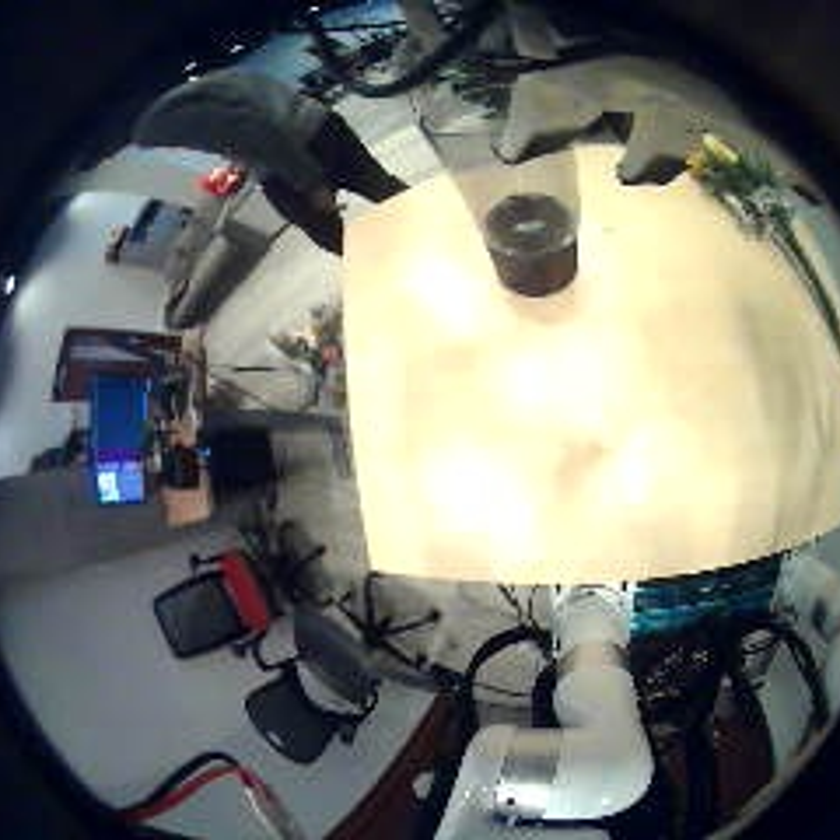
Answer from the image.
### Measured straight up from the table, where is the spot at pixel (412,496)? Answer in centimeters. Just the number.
0.0

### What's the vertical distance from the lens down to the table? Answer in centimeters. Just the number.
36.2

